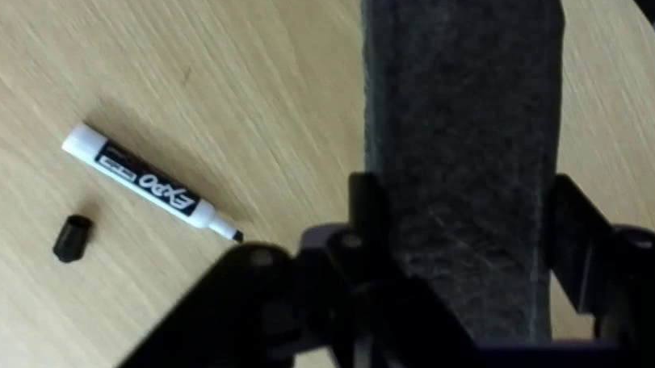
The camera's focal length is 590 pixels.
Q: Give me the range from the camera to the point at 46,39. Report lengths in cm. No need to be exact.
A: 33 centimeters.
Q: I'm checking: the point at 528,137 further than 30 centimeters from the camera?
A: No.
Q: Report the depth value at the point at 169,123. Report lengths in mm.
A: 351 millimeters.
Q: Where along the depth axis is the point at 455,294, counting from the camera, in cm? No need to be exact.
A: 16 centimeters.
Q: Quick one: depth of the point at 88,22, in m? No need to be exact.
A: 0.32 meters.
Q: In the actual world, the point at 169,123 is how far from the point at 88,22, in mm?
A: 70 millimeters.
